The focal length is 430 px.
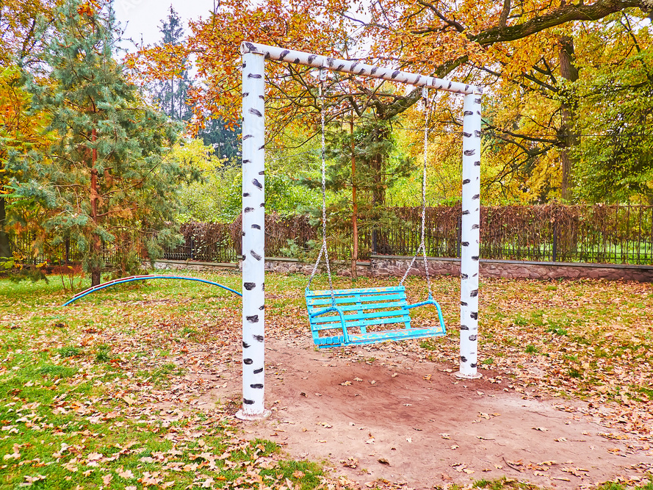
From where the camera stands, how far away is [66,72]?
35.1 feet

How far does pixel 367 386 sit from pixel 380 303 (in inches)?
53.3

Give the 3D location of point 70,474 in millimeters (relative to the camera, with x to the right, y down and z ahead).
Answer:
(-1858, 1672, 3177)

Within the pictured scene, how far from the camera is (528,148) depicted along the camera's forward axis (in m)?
21.4

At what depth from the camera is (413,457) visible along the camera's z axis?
142 inches

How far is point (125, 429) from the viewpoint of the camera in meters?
3.96

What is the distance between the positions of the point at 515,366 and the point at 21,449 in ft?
18.2

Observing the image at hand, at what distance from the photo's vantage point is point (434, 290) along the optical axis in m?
11.5

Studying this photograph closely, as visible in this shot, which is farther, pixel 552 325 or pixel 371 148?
pixel 371 148

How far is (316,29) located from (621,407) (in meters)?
11.5

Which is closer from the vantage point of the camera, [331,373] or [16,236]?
[331,373]

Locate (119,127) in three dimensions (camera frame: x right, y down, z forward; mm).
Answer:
(-5221, -2964, 11004)

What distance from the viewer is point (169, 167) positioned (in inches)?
467

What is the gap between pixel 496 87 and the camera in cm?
1991

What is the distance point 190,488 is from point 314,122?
11394mm

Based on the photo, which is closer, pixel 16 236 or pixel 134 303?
pixel 134 303

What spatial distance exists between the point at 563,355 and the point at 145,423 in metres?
5.48

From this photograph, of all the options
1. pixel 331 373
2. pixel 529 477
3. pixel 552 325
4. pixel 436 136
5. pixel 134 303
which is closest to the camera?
pixel 529 477

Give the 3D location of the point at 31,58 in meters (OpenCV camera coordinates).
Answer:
(-9.10, -5.76, 13.51)

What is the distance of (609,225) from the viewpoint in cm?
1222

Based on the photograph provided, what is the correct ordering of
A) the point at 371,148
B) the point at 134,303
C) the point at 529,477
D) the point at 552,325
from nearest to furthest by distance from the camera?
the point at 529,477 → the point at 552,325 → the point at 134,303 → the point at 371,148

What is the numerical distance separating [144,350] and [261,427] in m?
3.02

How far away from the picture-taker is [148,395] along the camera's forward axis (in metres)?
4.79
